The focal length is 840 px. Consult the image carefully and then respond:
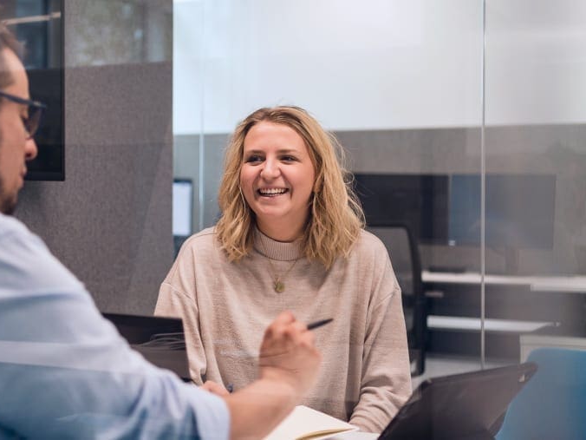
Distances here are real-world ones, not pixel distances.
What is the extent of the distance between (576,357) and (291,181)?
60 cm

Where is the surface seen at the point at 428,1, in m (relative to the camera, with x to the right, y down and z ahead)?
(0.41, -0.67, 2.62)

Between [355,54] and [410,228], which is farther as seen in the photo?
[410,228]

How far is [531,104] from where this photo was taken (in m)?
2.71

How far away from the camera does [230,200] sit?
2.85 feet

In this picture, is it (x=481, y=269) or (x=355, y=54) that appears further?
(x=481, y=269)

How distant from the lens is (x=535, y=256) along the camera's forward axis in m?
2.57

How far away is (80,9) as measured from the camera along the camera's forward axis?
112cm

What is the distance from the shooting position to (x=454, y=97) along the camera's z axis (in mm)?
2813

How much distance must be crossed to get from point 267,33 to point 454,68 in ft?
2.59

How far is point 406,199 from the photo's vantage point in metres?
3.17

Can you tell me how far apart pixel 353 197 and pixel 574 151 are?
1736 mm

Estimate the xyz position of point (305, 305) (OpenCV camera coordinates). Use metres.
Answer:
(0.01, 0.09, 0.85)

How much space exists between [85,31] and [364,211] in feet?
1.50

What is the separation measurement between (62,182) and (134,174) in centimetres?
15

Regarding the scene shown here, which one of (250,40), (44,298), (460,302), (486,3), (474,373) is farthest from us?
(460,302)

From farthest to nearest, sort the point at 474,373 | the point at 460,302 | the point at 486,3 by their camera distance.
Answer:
the point at 460,302, the point at 486,3, the point at 474,373

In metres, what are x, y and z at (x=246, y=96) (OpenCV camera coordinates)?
(-0.10, -0.26, 1.78)

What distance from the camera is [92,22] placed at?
1.14 meters

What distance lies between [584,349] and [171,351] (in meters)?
0.73

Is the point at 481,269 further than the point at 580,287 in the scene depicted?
Yes

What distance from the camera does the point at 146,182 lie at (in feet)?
3.99

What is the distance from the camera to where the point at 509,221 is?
270 cm
